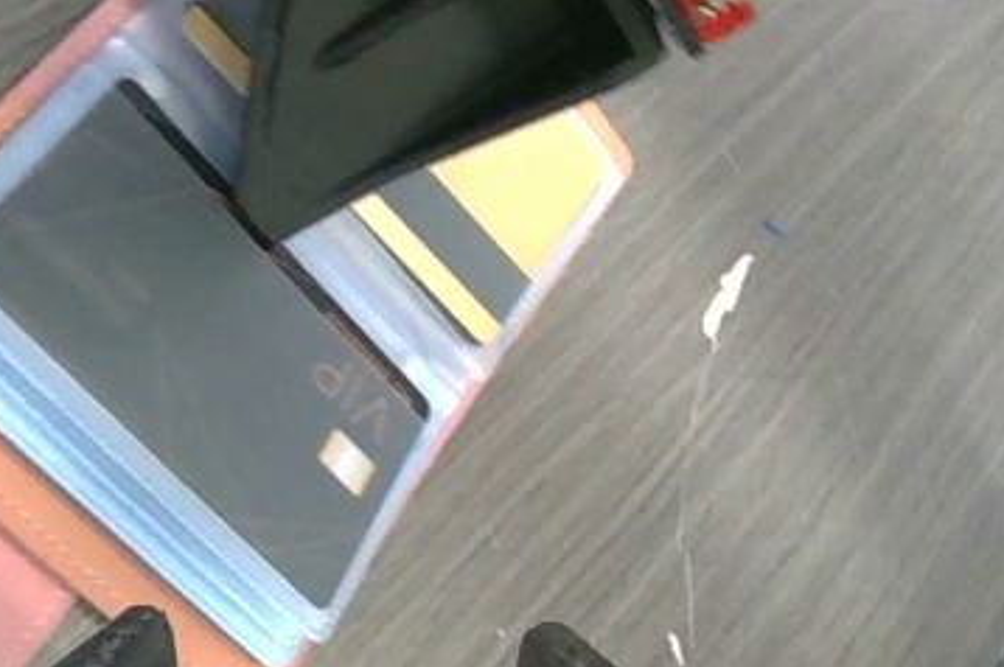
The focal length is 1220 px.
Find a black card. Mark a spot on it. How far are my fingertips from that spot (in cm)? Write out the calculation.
Where the fingertips would meet: pixel (341, 643), depth ≈ 14.9 cm
Black card: pixel (119, 259), depth ≈ 20.5 cm
Forward = object depth − fingertip depth = 20.5 − 14.9 = 5.6 cm
Right of the fingertips ≈ -3.8 cm
Down from the fingertips ≈ -5.8 cm
Distance = √(forward² + right² + down²) = √(5.6² + (-3.8)² + (-5.8)²) = 8.9 cm
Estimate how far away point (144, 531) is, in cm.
20.7
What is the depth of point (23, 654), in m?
0.199
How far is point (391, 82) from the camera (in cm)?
19.2
